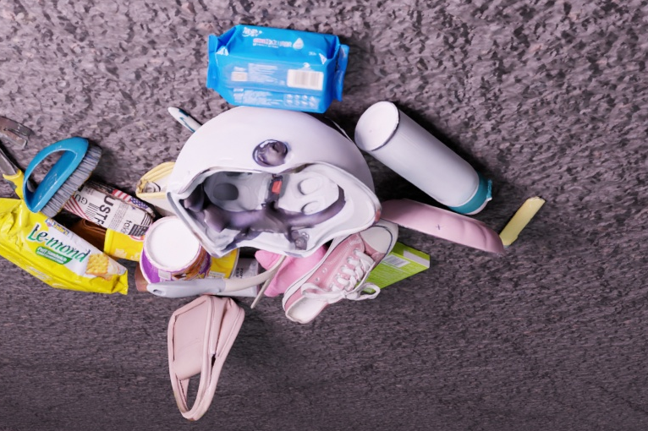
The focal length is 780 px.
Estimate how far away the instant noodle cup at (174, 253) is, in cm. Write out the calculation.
Edge pixels: (139, 259), (210, 259)
True size across the view ≈ 10.8 cm
Apparent size = 210 - 139 = 71 px
Distance from the camera = focal length × true size / apparent size = 780 × 10.8 / 71 = 118.6 cm
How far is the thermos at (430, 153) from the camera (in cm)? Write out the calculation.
Edge pixels: (362, 114), (482, 209)
True size across the view ≈ 19.9 cm
Apparent size = √((482 - 362)² + (209 - 114)²) = 153 px
Distance from the camera = focal length × true size / apparent size = 780 × 19.9 / 153 = 101.5 cm
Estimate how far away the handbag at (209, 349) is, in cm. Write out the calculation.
Edge pixels: (228, 297), (182, 415)
True size across the view ≈ 25.0 cm
Apparent size = √((228 - 182)² + (415 - 297)²) = 127 px
Distance from the camera = focal length × true size / apparent size = 780 × 25.0 / 127 = 153.5 cm
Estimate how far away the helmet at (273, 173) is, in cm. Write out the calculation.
Edge pixels: (167, 184), (374, 185)
True size across the view ≈ 25.8 cm
Apparent size = √((374 - 167)² + (185 - 184)²) = 207 px
Distance from the camera = focal length × true size / apparent size = 780 × 25.8 / 207 = 97.2 cm
